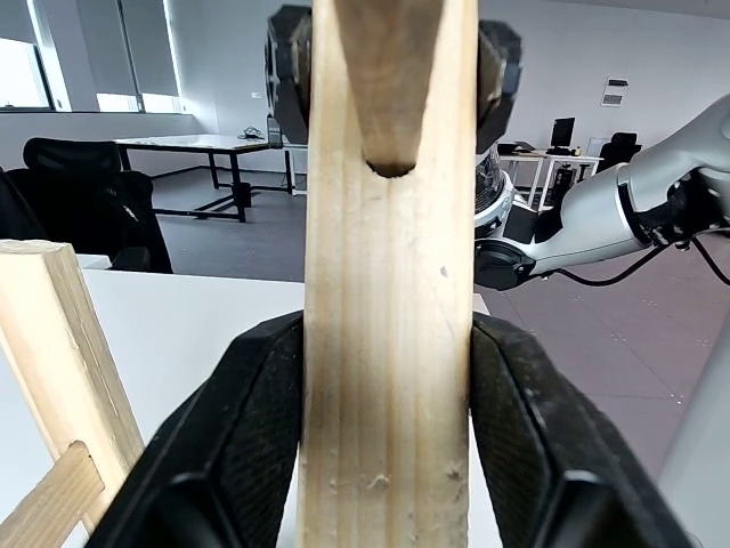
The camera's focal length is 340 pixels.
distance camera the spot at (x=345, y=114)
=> 0.078 m.
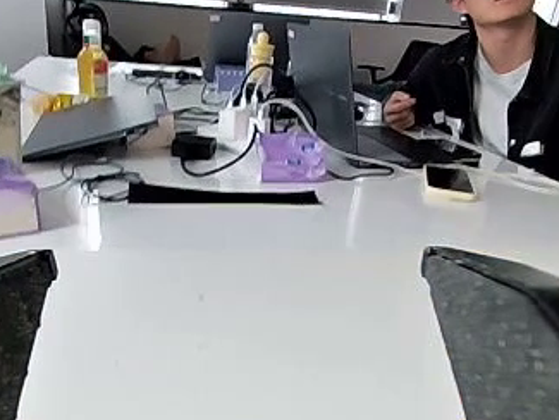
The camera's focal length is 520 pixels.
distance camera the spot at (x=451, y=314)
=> 0.090 m.
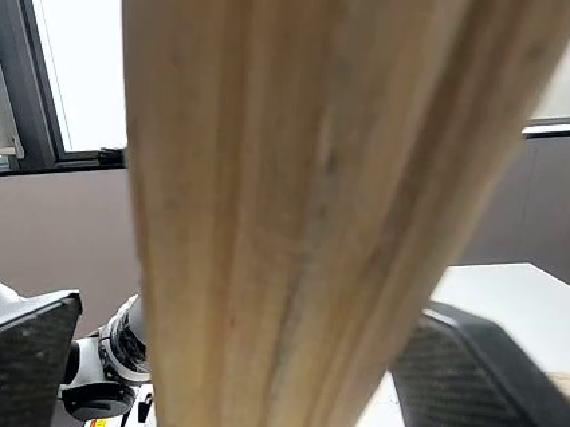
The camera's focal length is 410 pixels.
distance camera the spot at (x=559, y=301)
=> 0.737 m.
